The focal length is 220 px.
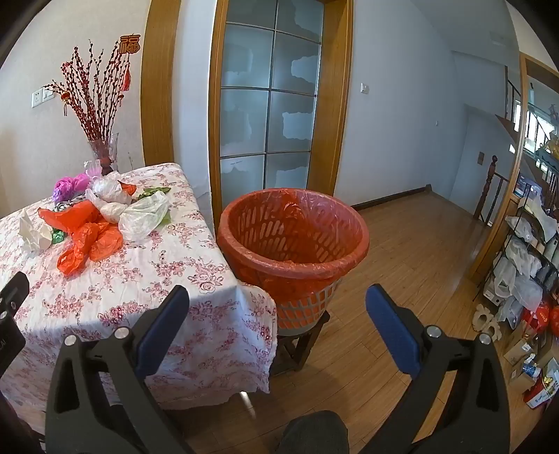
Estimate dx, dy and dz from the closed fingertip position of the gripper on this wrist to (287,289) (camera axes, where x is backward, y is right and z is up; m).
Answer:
(-0.194, 0.013, -0.058)

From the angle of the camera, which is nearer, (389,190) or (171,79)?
(171,79)

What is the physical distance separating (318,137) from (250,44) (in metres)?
0.973

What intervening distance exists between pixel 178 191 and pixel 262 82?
4.267 ft

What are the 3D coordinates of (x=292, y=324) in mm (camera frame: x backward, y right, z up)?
(-430, 31, -208)

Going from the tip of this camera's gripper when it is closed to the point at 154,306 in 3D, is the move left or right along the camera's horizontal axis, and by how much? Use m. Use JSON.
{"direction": "left", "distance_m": 0.138}

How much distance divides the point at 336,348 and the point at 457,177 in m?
4.722

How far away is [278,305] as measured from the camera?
373 mm

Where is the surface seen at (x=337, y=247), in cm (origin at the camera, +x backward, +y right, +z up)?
(-49.2, 14.1, -4.5)

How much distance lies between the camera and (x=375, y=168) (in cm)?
201.8

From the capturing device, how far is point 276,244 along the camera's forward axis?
1.889 feet

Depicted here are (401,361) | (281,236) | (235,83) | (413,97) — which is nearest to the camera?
(401,361)

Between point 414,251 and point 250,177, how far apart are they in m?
1.564

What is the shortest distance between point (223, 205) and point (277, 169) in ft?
1.780

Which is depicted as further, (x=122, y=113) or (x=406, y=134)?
(x=406, y=134)

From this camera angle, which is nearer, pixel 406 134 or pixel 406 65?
pixel 406 65

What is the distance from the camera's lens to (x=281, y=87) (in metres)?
1.400

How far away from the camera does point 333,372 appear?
784mm

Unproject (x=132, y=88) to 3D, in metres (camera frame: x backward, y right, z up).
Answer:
(-0.689, -0.698, 0.671)

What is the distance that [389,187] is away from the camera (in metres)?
2.374

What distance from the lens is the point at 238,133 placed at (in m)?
1.446

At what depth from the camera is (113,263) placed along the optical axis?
9.49 inches

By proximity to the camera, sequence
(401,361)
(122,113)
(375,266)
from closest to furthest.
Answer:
1. (401,361)
2. (122,113)
3. (375,266)

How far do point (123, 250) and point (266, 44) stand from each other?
1630 millimetres

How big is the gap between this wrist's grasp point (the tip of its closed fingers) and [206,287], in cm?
14.0

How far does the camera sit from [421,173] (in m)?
2.715

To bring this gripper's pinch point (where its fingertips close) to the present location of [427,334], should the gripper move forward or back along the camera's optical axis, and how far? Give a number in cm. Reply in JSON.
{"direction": "back", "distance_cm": 7.0}
